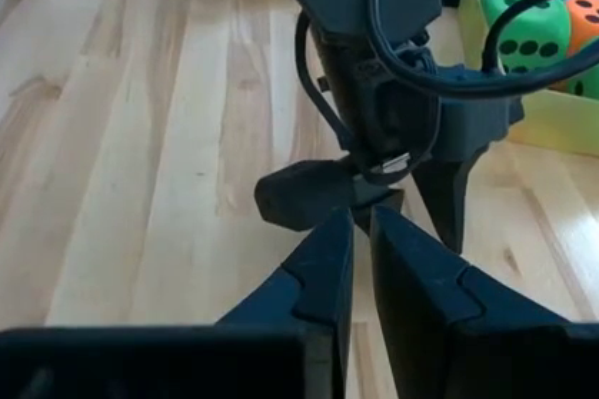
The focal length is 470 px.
**Is the translucent yellow tray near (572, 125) beyond where the jaws end up after a 50 centimetres advance along their pointing direction? (Y/N)**
N

**How big is the sideways gap from the hand to the translucent yellow tray, and which way? No need to be exact.**
Right by 21 centimetres

